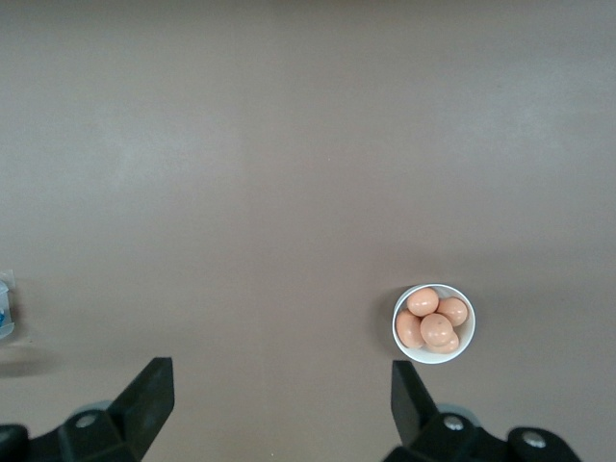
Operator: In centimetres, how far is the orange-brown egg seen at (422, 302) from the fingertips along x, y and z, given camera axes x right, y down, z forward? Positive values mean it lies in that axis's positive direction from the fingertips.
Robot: (16.7, 3.9, 35.7)
